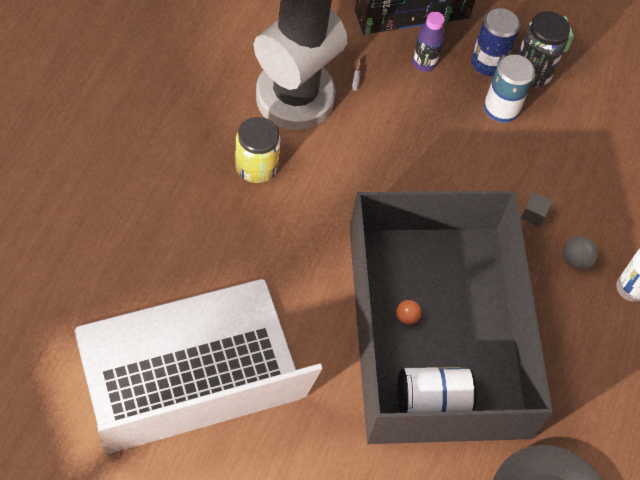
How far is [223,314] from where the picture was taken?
1788 mm

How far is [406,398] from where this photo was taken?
1684 millimetres

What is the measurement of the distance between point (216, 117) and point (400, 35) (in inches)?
15.61

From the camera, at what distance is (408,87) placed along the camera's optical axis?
205.4cm

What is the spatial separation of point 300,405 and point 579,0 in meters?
1.013

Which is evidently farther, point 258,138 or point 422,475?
point 258,138

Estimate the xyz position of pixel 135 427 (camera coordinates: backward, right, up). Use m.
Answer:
(-1.540, -0.254, -0.258)

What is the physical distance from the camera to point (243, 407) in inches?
65.06

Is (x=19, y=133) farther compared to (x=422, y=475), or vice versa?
(x=19, y=133)

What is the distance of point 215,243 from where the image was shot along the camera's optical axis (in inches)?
73.36

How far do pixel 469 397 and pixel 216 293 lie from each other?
43.7cm

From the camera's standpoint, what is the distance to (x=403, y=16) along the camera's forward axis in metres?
2.087

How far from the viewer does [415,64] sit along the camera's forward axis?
6.796 ft

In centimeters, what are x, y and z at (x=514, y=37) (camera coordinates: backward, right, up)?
(-199.3, 34.7, 36.1)

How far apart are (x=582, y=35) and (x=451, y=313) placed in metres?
0.669

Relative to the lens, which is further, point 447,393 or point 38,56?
point 38,56

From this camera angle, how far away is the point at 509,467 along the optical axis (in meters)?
1.699
